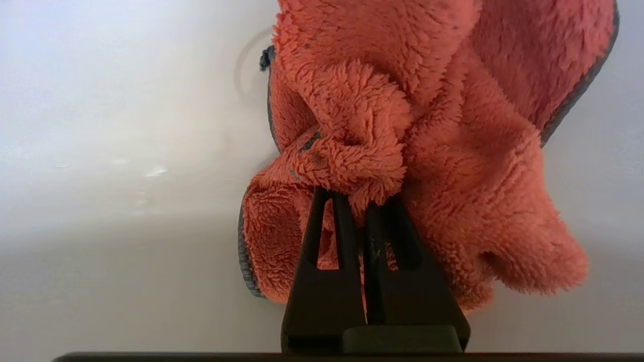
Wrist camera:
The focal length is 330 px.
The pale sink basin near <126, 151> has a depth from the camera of 6.1 inches.
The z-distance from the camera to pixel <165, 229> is 6.5 inches.
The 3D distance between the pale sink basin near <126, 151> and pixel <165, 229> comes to 1.7 inches.
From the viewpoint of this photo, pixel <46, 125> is 6.0 inches away.
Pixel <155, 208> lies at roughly 6.4 inches from the camera.
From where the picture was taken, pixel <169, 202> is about 6.3 inches away.
